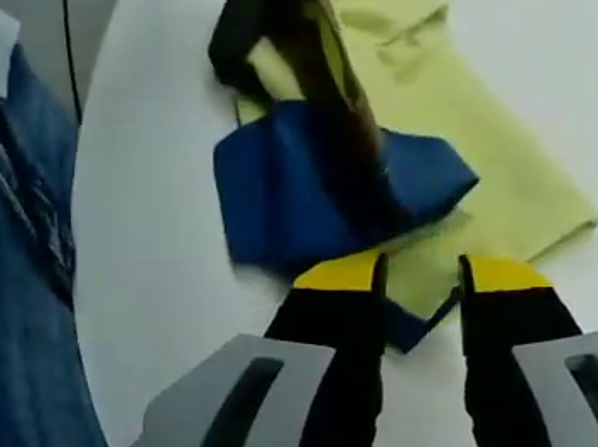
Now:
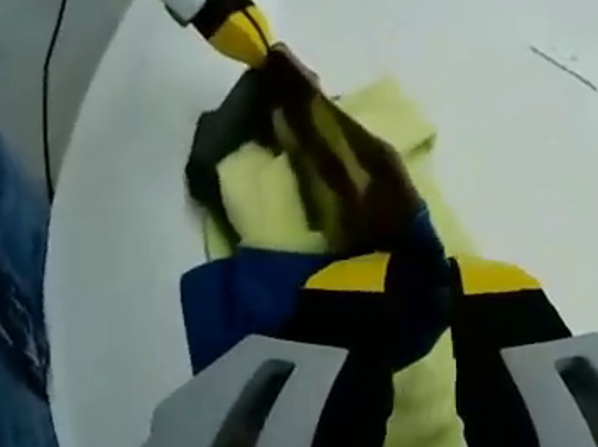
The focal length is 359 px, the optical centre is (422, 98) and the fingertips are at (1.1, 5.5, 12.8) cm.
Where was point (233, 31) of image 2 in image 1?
out of view
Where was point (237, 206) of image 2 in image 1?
[268, 73]
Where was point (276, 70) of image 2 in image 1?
out of view
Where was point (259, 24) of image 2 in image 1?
out of view
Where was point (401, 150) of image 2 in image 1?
[417, 18]
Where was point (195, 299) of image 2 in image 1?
[229, 165]
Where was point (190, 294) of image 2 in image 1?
[223, 164]
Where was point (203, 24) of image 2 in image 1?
out of view
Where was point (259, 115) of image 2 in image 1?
[276, 5]
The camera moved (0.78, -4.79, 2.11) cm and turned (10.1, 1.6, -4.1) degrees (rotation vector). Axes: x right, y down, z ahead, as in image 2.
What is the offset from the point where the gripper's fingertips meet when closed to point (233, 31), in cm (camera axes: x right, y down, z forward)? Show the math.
Same point in image 1: out of view, so can't triangulate
Depth by eye ≈ 21.5 cm
Right of the camera ≈ -12.7 cm
Down from the camera ≈ -4.5 cm
From the fingertips = (right, down, depth) - fingertips = (-12.7, -4.5, 21.5) - (1.1, 5.5, 12.8) = (-13.8, -10.0, 8.7) cm
Between the fingers? no
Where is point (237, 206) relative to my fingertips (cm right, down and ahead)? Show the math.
Same point in image 1: (268, 73)
Lens distortion: too large to triangulate
Depth by eye ≈ 17.0 cm
Right of the camera ≈ -10.1 cm
Down from the camera ≈ 5.9 cm
From the fingertips = (right, down, depth) - fingertips = (-10.1, 5.9, 17.0) - (1.1, 5.5, 12.8) = (-11.2, 0.4, 4.2) cm
Between the fingers? no
